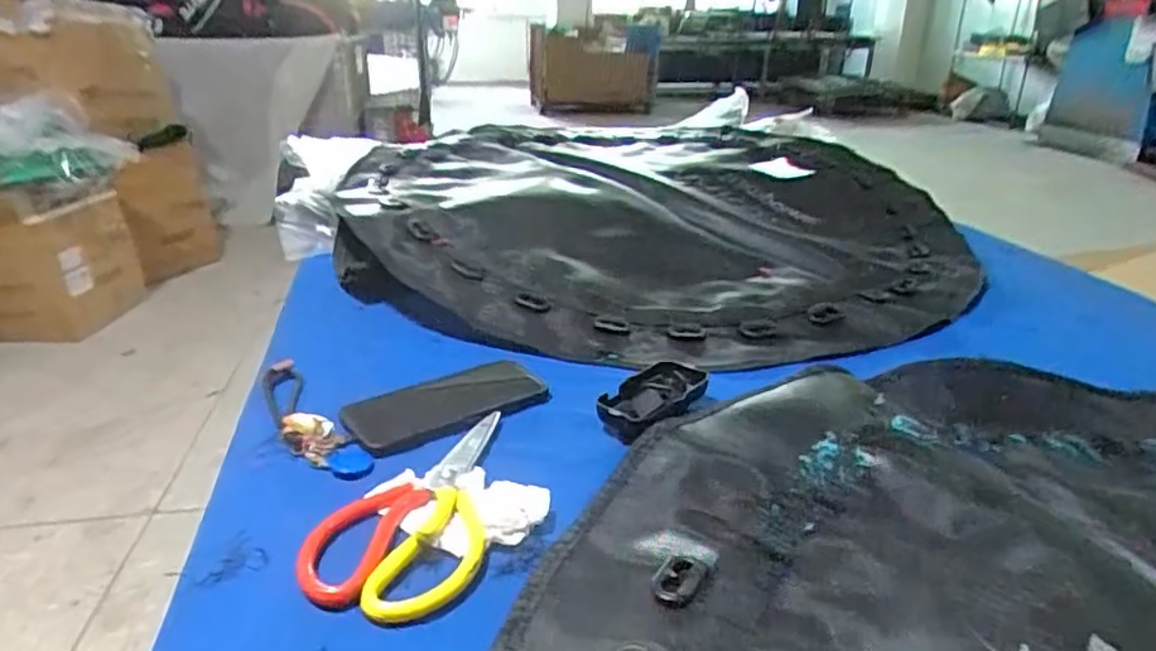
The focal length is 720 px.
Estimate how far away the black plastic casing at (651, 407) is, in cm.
60.2
